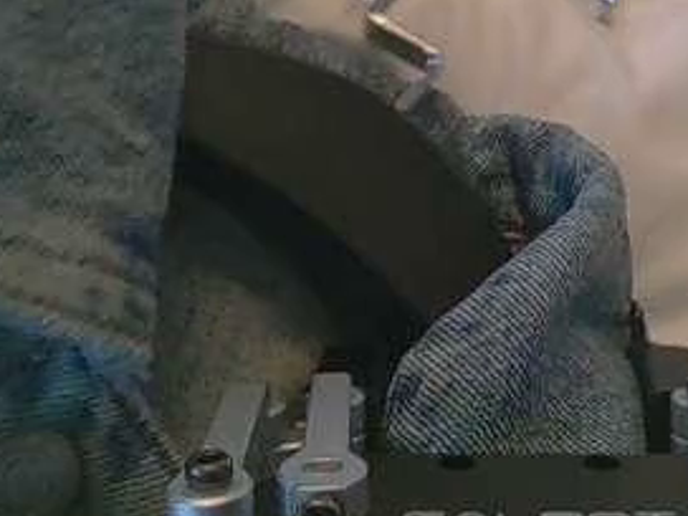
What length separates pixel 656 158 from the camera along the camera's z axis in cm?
23.4

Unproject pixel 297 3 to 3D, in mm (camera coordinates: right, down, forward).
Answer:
(-11, -61, 234)

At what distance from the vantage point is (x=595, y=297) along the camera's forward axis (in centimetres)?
17.7

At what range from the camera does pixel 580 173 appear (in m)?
0.195

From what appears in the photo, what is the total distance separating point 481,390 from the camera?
0.157 meters

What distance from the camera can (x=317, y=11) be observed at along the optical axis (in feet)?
0.769

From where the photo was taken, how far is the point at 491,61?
9.28 inches

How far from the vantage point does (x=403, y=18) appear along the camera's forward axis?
0.236 meters

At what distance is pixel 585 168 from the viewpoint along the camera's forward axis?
195mm

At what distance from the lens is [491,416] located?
15.8cm
